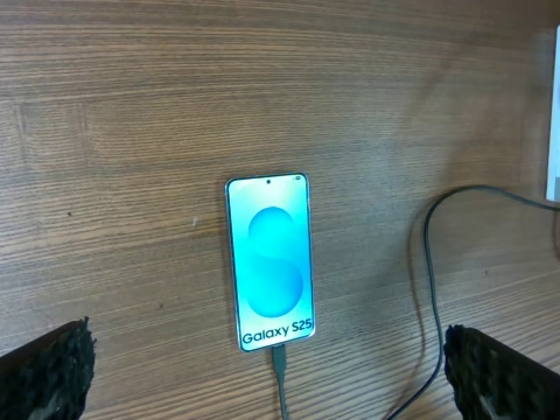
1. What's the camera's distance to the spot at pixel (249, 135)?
30.1 cm
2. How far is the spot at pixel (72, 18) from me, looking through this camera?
24.4 cm
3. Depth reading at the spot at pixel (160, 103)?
27.2 cm
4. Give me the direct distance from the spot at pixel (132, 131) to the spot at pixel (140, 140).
0.8 cm
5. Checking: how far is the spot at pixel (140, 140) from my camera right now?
26.9 cm
